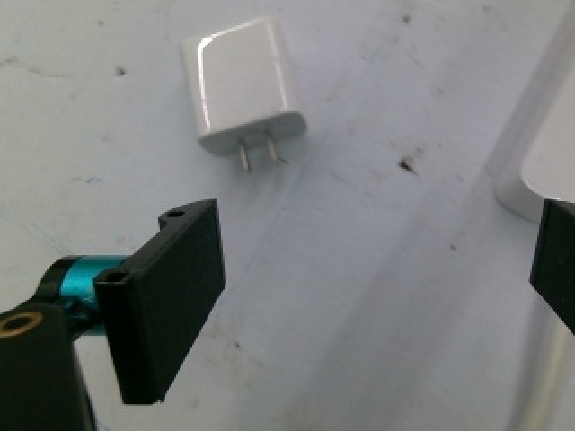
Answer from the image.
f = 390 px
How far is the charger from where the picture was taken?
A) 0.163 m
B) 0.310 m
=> A) 0.163 m
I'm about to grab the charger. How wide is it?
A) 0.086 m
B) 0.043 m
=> B) 0.043 m
